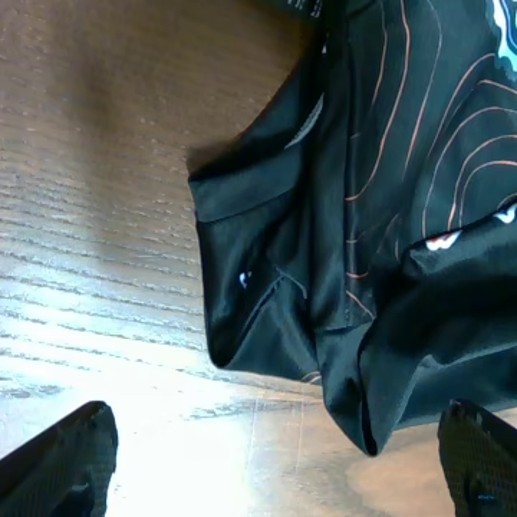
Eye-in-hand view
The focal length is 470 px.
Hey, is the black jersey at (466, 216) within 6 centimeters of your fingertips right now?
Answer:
no
